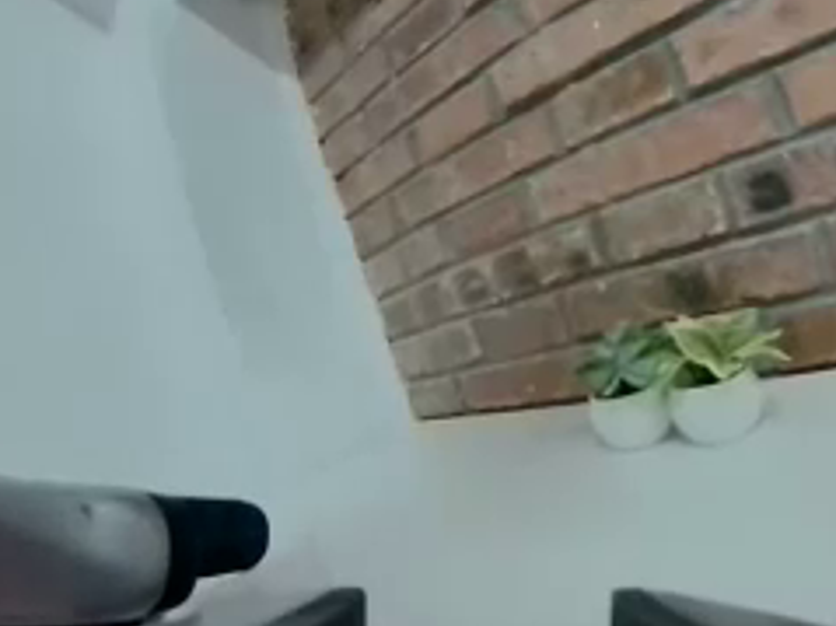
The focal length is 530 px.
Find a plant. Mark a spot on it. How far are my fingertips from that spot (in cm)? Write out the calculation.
Where the fingertips would meet: at (451, 580), depth ≈ 10.7 cm
Plant: at (725, 344), depth ≈ 30.8 cm
Ahead = object depth - fingertip depth = 30.8 - 10.7 = 20.1 cm
Right of the fingertips ≈ 15.6 cm
Down from the fingertips ≈ -4.6 cm
Distance = √(ahead² + right² + down²) = √(20.1² + 15.6² + (-4.6)²) = 25.9 cm
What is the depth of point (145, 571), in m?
0.083
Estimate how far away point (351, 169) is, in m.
0.671
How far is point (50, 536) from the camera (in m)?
0.074
